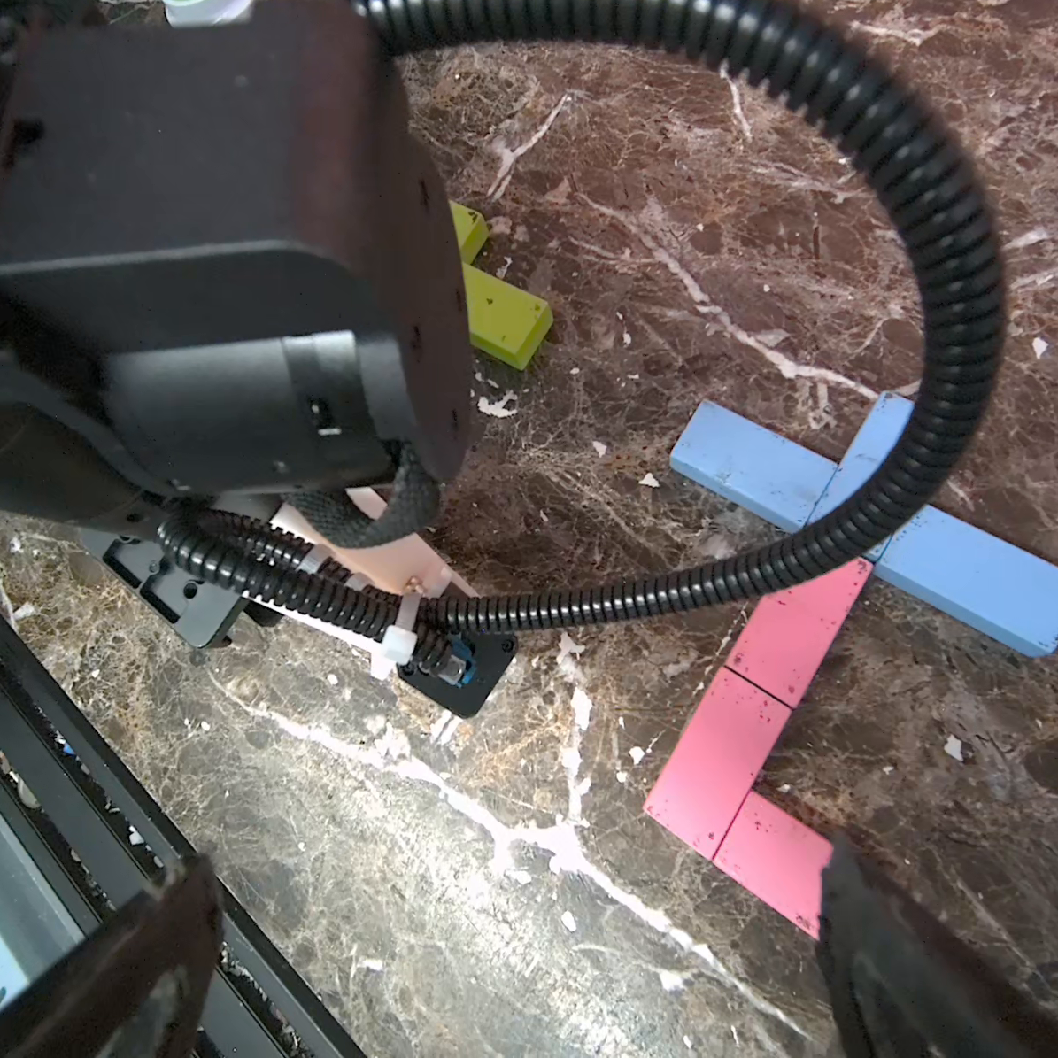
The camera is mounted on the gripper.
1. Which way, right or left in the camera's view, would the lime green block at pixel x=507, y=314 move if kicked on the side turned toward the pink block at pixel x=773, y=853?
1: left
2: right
1
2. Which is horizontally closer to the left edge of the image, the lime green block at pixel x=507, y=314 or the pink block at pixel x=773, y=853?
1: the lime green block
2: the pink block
1
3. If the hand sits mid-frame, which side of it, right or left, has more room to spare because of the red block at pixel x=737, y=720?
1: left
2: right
1
